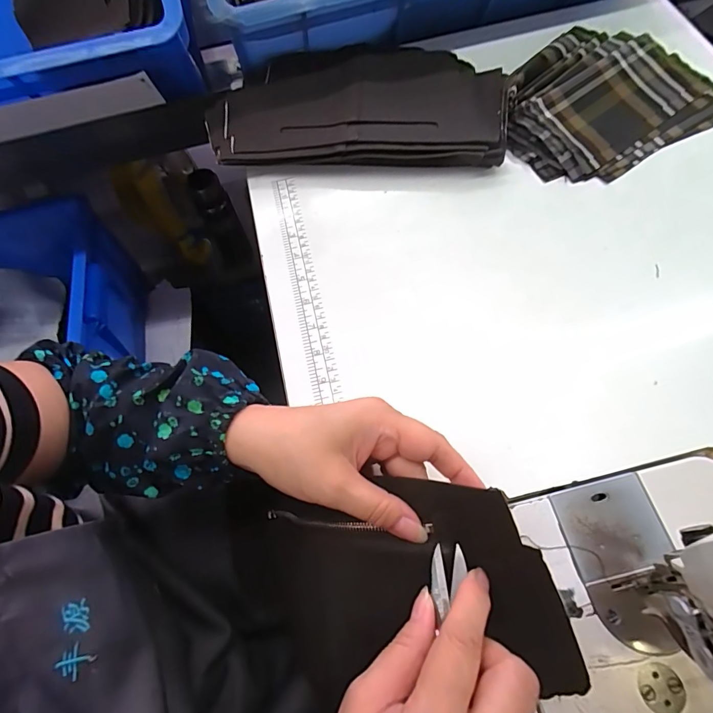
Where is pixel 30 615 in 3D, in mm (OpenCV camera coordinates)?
(-171, 136, 213)

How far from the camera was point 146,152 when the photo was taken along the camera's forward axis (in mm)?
579

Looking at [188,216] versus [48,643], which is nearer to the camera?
[48,643]

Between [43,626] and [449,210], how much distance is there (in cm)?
43.8

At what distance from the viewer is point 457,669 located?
175mm

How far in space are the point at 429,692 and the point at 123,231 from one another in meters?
0.94

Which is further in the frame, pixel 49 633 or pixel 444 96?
pixel 444 96

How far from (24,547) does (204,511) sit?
0.565ft

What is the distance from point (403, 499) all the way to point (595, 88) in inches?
17.81

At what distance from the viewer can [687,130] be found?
40.5cm

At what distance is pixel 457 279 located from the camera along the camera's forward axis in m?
0.45

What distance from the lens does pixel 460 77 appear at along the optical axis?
17.62 inches

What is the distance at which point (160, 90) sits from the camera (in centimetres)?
45.6

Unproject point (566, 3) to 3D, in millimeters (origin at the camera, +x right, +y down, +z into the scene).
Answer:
(261, -438, 506)

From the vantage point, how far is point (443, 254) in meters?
0.44

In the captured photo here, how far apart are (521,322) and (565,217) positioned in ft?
0.37

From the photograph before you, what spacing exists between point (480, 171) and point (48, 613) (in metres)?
0.47

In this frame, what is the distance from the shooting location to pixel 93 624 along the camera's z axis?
0.24 meters

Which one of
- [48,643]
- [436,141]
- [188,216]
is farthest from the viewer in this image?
[188,216]

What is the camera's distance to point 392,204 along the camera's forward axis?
411mm

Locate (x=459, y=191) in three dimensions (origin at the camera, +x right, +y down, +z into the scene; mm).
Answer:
(102, -165, 405)

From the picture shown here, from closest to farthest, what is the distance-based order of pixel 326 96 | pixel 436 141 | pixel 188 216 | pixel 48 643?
pixel 48 643
pixel 436 141
pixel 326 96
pixel 188 216

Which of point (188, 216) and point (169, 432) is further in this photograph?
point (188, 216)
